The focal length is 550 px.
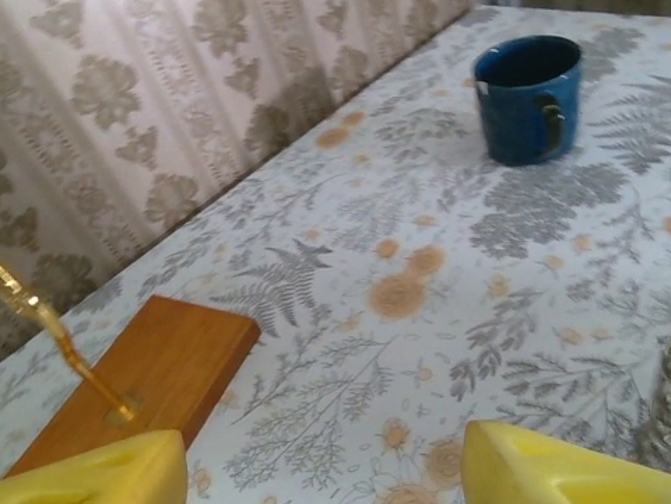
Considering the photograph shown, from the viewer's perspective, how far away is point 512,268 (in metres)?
0.43

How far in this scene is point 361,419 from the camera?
368 mm

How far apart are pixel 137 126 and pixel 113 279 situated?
0.523 ft

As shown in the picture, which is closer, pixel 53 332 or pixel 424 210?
pixel 53 332

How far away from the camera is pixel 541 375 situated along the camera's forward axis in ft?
1.17

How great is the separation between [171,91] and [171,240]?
15.5 centimetres

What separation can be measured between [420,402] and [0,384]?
0.39 metres

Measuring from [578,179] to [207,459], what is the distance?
376mm

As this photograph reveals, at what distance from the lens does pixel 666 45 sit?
58.4 cm

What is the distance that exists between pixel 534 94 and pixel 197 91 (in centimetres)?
33.5

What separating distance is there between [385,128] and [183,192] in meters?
0.24

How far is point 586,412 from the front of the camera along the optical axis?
33.0 cm

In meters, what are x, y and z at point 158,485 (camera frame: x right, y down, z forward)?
(-0.026, 0.034, 0.079)

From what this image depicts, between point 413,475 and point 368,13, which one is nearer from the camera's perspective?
point 413,475

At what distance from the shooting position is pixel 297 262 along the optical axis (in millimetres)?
501

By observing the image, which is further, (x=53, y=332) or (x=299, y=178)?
(x=299, y=178)

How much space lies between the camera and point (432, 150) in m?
0.57

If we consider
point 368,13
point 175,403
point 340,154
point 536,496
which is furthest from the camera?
point 368,13

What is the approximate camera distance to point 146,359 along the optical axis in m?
0.44

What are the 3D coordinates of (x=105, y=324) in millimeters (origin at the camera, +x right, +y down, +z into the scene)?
(-221, 69, 514)

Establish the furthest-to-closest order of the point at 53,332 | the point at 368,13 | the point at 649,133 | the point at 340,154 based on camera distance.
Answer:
the point at 368,13
the point at 340,154
the point at 649,133
the point at 53,332

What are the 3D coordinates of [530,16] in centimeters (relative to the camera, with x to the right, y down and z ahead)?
(25.6, -31.0, 72.3)

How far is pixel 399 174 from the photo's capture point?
554mm
